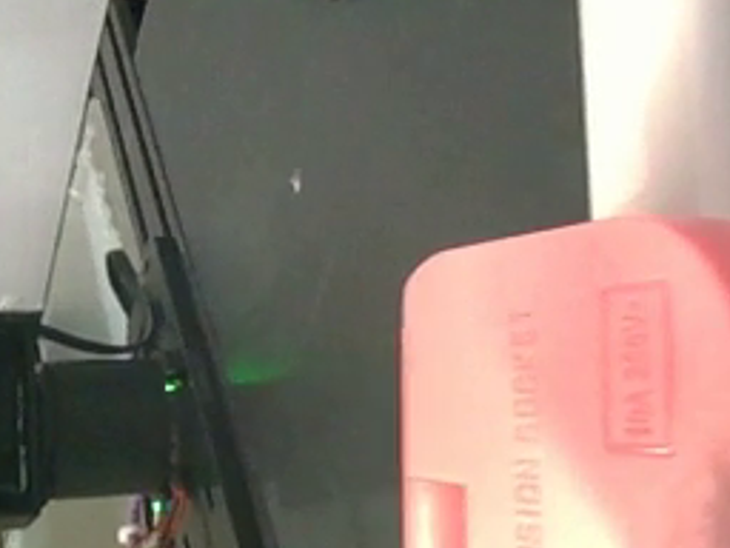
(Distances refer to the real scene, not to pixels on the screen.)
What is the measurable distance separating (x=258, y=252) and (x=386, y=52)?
131 millimetres

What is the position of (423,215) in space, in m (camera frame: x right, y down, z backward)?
(0.019, -0.018, -0.344)

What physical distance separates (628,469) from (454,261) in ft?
0.108

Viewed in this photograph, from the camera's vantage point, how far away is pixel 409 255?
13.82 inches

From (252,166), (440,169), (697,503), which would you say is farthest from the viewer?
(252,166)

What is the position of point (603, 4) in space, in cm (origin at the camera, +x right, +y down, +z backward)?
(3.1, -3.5, -14.4)

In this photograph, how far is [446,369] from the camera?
120mm

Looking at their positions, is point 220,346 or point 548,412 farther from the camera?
point 220,346

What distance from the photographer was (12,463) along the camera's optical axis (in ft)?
1.511

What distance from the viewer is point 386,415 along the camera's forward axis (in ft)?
1.190

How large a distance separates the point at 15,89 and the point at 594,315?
0.717 meters

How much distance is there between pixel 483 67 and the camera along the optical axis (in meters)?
0.314

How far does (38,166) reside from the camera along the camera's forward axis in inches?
31.87

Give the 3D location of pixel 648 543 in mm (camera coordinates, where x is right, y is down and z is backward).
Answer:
(24, 22, -91)

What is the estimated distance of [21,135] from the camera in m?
0.786

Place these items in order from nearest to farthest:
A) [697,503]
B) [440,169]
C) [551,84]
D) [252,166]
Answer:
[697,503] → [551,84] → [440,169] → [252,166]

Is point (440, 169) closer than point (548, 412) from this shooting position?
No

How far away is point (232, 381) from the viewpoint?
498mm

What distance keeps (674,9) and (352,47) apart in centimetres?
26.8

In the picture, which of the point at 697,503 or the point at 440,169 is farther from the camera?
the point at 440,169

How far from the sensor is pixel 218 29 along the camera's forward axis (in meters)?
0.528

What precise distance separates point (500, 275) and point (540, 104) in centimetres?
18.5
